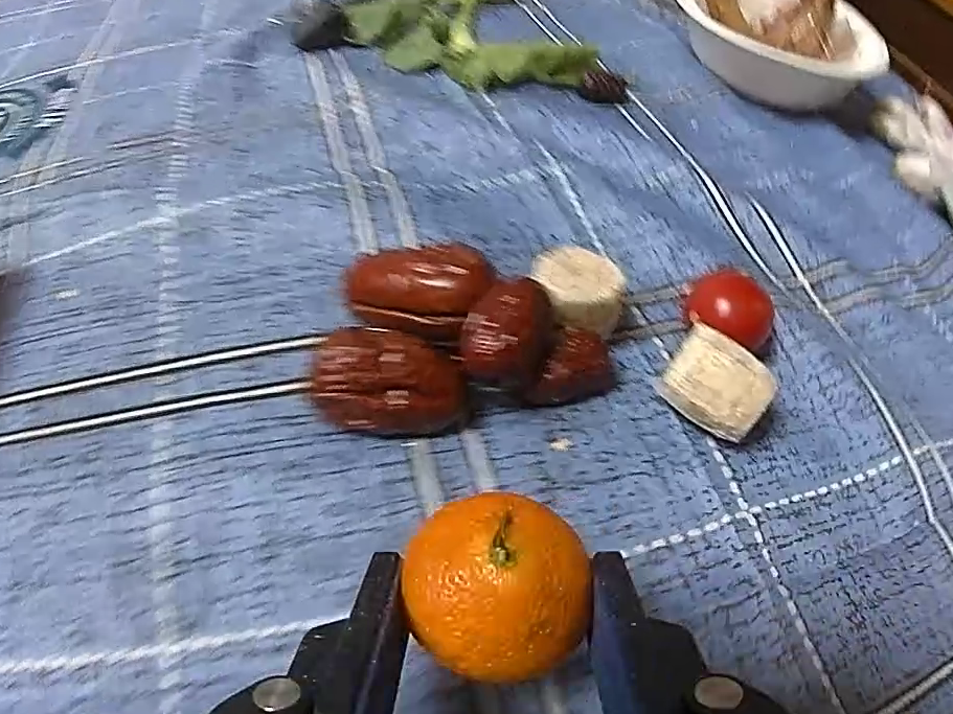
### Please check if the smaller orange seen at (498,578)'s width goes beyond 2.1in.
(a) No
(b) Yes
a

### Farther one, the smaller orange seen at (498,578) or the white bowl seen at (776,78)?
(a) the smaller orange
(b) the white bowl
b

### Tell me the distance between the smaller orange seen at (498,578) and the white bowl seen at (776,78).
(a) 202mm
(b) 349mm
b

